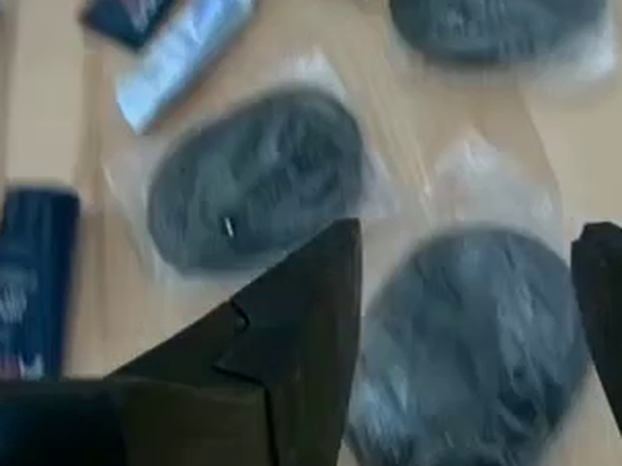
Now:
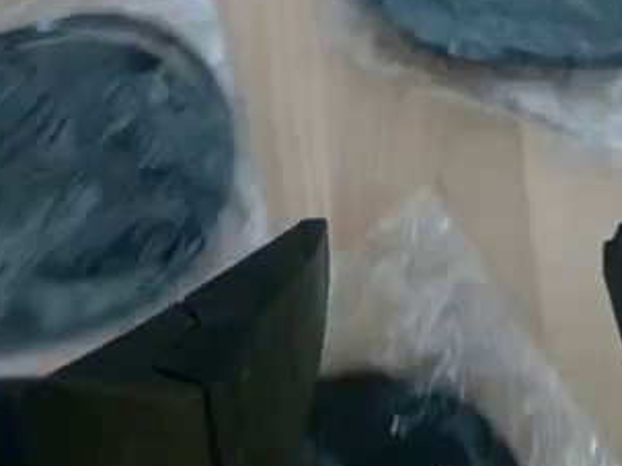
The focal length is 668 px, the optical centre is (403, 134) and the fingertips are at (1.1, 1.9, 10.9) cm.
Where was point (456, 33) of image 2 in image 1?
[470, 47]
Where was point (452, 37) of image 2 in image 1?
[468, 49]
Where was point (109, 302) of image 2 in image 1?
[307, 223]
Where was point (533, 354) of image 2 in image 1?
[556, 201]
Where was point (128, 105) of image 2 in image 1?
[300, 129]
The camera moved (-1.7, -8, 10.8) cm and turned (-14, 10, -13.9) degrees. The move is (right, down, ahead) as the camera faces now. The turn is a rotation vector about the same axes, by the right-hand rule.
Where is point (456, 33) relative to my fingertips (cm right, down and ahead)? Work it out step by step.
Same point in image 1: (470, 47)
Lens distortion: small
Without the rotation = (470, 47) rotated by (14, -10, 13.9) degrees = (395, -120)
Disparity in y = -120 − 33 = -153 px
Pixels from centre = -120 − 134 = -254 px
Depth = (focal length × move down − pixels from centre × move ahead) ÷ disparity = (668 × (-8) − (-254) × 10.8) ÷ (-153) = (-5344 − (-2743.2)) ÷ (-153) = -2600.8 ÷ (-153) = 17.0 cm
Right of the camera = (x − centre x) × depth ÷ focal length = (456 − 403) × 17.0 ÷ 668 = 1.3 cm
Down from the camera = (y − centre y) × depth ÷ focal length = (33 − 134) × 17.0 ÷ 668 = -2.6 cm
From the fingertips = (right, down, depth) − fingertips = (1.3, -2.6, 17.0) − (1.1, 1.9, 10.9) = (0.2, -4.5, 6.1) cm
Between the fingers? no
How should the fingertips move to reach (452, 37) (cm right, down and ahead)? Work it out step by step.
Same point in image 1: (468, 49)
Lens distortion: small
Without the rotation = (468, 49) rotated by (14, -10, 13.9) degrees = (392, -119)
Disparity in y = -119 − 37 = -156 px
Pixels from centre = -119 − 134 = -253 px
Depth = (focal length × move down − pixels from centre × move ahead) ÷ disparity = (668 × (-8) − (-253) × 10.8) ÷ (-156) = (-5344 − (-2732.4)) ÷ (-156) = -2611.6 ÷ (-156) = 16.7 cm
Right of the camera = (x − centre x) × depth ÷ focal length = (452 − 403) × 16.7 ÷ 668 = 1.2 cm
Down from the camera = (y − centre y) × depth ÷ focal length = (37 − 134) × 16.7 ÷ 668 = -2.4 cm
From the fingertips = (right, down, depth) − fingertips = (1.2, -2.4, 16.7) − (1.1, 1.9, 10.9) = (0.1, -4.3, 5.8) cm
Between the fingers? no
